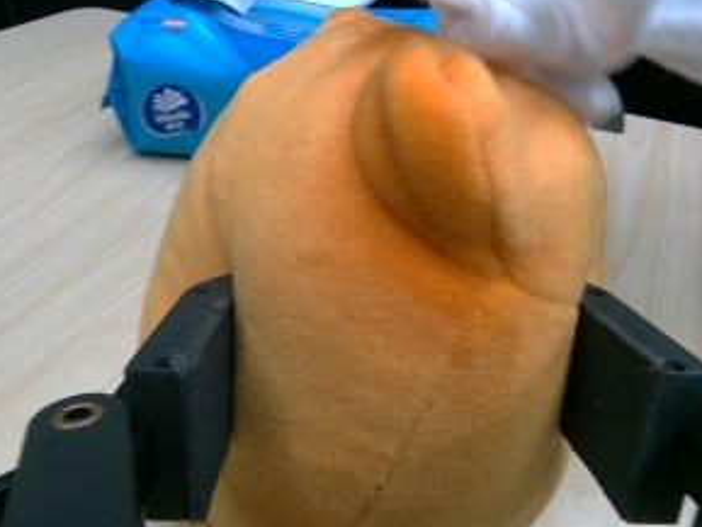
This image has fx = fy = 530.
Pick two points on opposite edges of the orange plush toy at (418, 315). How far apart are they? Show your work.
Physical size ~ 8.1 cm
Edges: (156, 263), (568, 346)
Apparent size = sqrt((568 - 156)**2 + (346 - 263)**2) = 420 px
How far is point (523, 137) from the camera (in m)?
0.074
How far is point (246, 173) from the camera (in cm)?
8.6
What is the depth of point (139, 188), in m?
0.285
